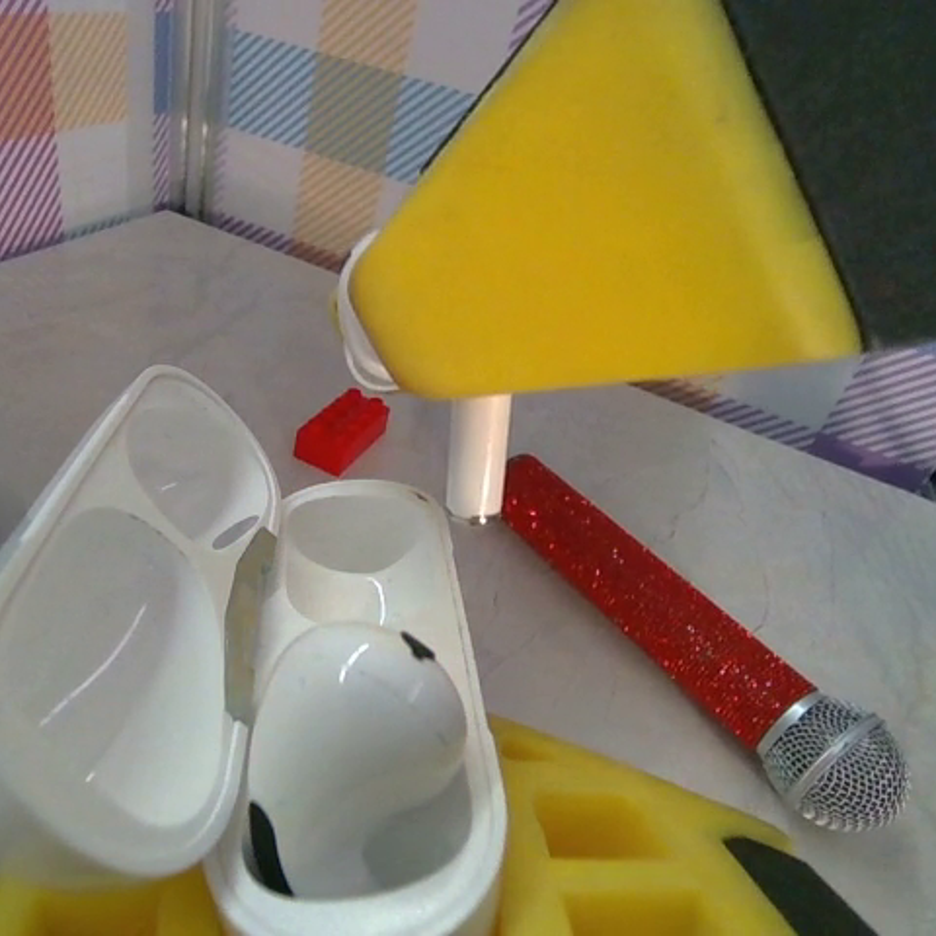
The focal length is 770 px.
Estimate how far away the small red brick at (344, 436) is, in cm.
46.7
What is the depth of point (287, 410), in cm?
50.0
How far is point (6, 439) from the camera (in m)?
0.425
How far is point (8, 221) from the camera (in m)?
0.625
